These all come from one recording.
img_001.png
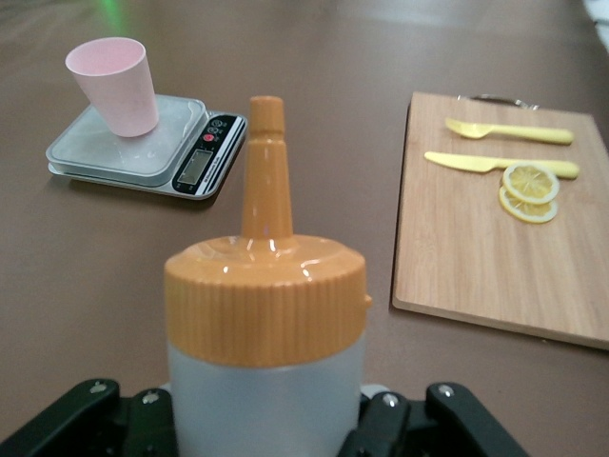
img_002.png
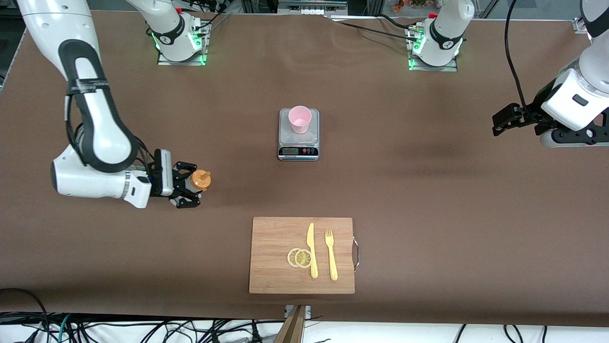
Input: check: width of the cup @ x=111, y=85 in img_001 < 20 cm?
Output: yes
